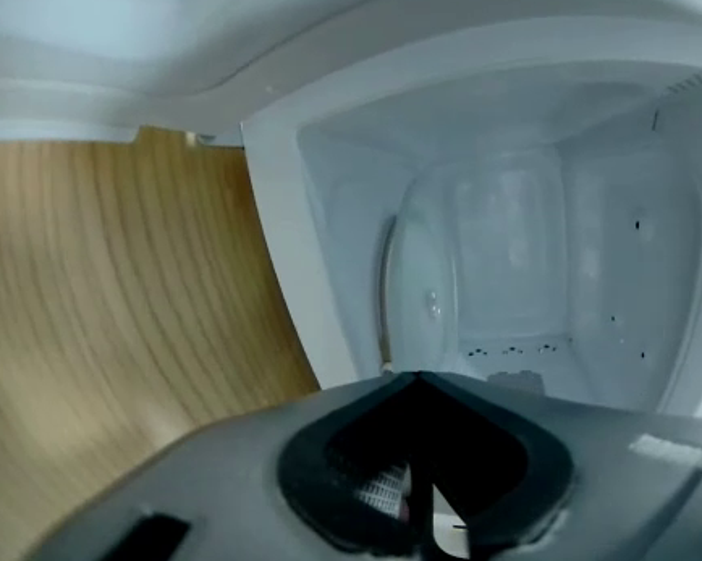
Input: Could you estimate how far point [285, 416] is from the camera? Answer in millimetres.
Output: 78 millimetres
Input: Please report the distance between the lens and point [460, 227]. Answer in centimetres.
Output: 29.6 centimetres
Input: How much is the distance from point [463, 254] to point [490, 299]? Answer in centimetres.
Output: 8.0 centimetres
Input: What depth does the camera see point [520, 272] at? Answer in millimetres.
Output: 281 millimetres
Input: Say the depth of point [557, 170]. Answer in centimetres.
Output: 21.3 centimetres
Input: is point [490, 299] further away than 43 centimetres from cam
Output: no
